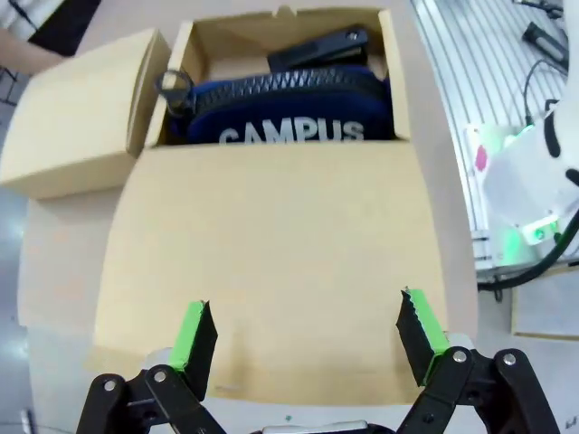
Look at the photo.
Between the surface at column 411, row 323 and the surface at column 342, row 231, the more distant from the lens is the surface at column 342, row 231.
From where the picture was taken, the shared box @ column 272, row 270 is about 8.3in away.
The camera sees the surface at column 515, row 363 at a depth of 3.1in.
In this image, the depth of the surface at column 5, row 249 is roughly 47.2in.
The surface at column 237, row 53 is at a depth of 15.4in.
